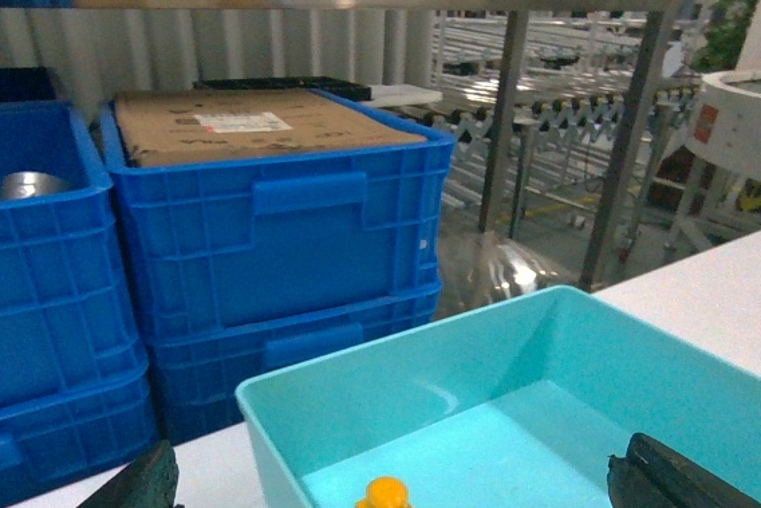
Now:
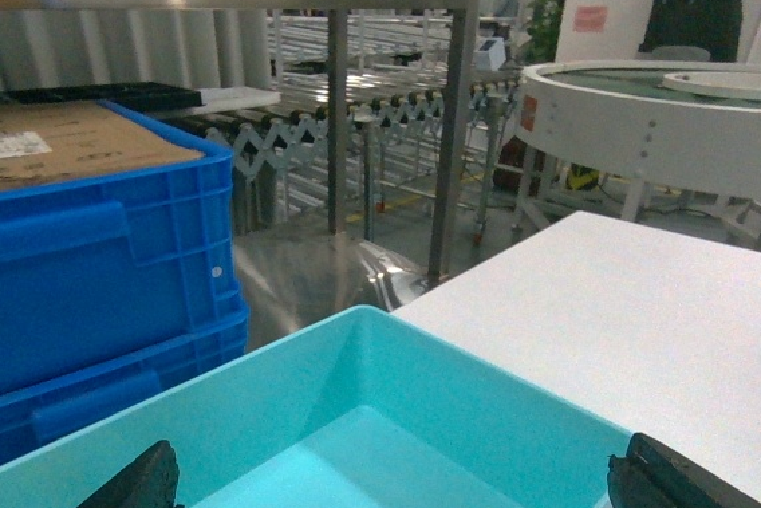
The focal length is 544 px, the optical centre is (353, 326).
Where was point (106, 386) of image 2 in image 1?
[321, 331]
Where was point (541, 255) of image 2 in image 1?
[723, 267]
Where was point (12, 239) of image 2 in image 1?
[283, 195]
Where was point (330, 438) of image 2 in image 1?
[517, 402]
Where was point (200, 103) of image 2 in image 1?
[369, 98]
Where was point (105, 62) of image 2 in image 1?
[283, 57]
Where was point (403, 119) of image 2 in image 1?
[563, 125]
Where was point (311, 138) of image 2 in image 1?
[469, 138]
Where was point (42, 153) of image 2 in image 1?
[285, 129]
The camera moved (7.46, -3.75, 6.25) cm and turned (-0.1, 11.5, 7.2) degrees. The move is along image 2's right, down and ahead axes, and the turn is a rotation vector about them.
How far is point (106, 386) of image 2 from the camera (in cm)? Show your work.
Same point in image 1: (321, 331)
Lens distortion: small
With the camera's turn undone = (321, 331) rotated by (0.1, -11.5, -7.2) degrees = (210, 341)
Shift in x = 210 - 106 = 104 px
Pixels from centre = 210 - 353 = -143 px
Depth = (focal length × move right - pixels from centre × move ahead) / shift = (544 × 7.46 - (-143) × 6.25) / 104 = (4058.24 - (-893.75)) / 104 = 4951.99 / 104 = 47.6 cm
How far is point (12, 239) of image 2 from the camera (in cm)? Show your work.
Same point in image 1: (283, 195)
Lens distortion: small
With the camera's turn undone = (283, 195) rotated by (0.1, -11.5, -7.2) degrees = (151, 205)
Shift in x = 151 - 12 = 139 px
Pixels from centre = 151 - 353 = -202 px
Depth = (focal length × move right - pixels from centre × move ahead) / shift = (544 × 7.46 - (-202) × 6.25) / 139 = (4058.24 - (-1262.5)) / 139 = 5320.74 / 139 = 38.3 cm
